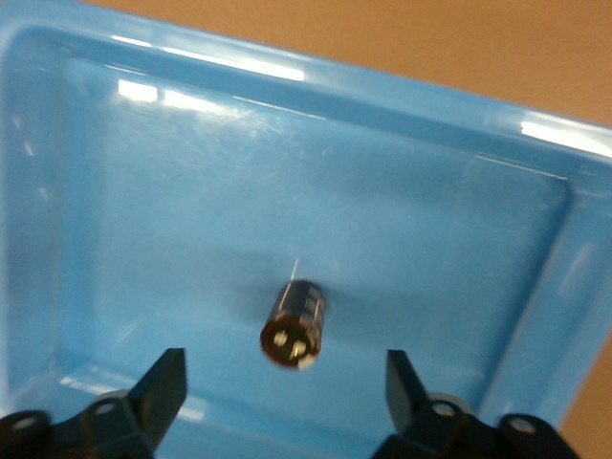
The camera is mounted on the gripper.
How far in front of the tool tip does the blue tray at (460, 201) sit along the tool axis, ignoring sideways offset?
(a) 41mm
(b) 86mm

(a)

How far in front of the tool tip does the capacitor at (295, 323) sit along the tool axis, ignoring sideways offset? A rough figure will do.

13mm

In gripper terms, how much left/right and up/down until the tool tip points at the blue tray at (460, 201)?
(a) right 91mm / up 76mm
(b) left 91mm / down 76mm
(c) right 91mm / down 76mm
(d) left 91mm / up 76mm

(a)

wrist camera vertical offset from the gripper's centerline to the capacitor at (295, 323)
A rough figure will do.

up 19mm

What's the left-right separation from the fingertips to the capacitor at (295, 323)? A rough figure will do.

right 4mm

